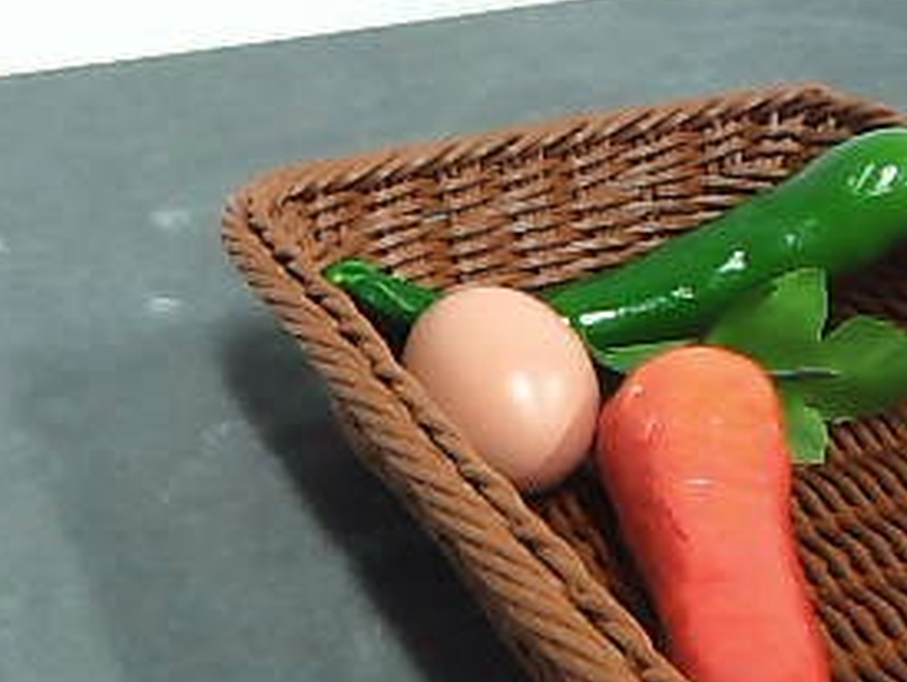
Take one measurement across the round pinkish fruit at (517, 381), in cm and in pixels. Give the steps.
Actual size ≈ 5.3 cm
Endpoints: (436, 301), (589, 453)
Size in the image = √((589 − 436)² + (453 − 301)²) = 216 px
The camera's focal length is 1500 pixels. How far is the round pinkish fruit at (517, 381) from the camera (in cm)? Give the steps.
Distance = focal length × actual size / size in the image = 1500 × 5.3 / 216 = 36.8 cm
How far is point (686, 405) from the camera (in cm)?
31.7
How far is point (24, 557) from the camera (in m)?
0.377
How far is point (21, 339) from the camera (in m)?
0.481
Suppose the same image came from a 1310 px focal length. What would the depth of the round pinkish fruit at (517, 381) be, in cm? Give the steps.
Distance = focal length × actual size / size in the image = 1310 × 5.3 / 216 = 32.1 cm
